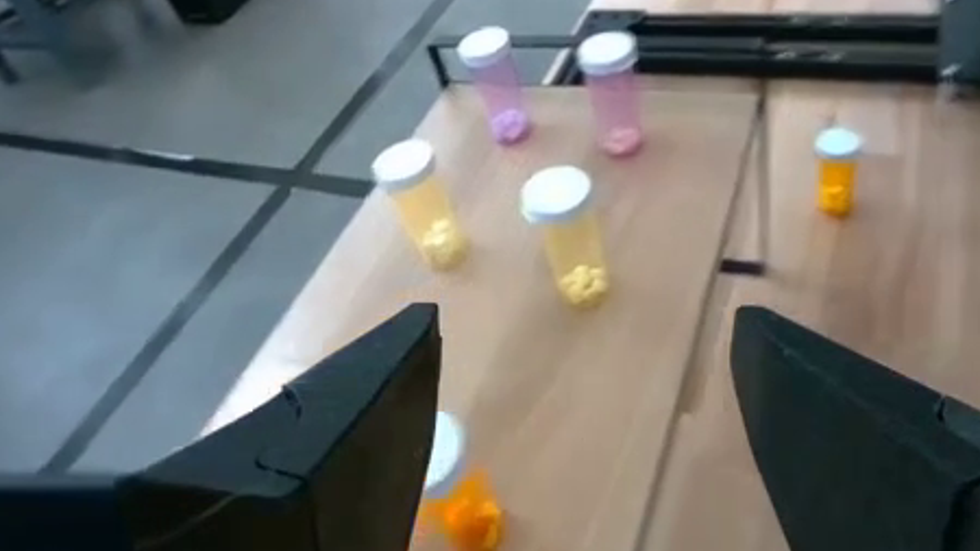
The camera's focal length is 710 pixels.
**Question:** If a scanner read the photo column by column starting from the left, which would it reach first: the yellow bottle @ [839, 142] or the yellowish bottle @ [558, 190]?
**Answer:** The yellowish bottle

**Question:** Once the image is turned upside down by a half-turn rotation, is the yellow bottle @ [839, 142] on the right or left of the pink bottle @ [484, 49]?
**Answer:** Left

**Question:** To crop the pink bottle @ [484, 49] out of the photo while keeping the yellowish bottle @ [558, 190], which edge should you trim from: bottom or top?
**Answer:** Top

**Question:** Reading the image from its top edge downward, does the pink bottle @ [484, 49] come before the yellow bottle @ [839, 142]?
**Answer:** Yes

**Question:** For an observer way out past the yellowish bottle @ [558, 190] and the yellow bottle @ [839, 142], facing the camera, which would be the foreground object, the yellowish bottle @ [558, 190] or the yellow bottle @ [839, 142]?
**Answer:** The yellow bottle

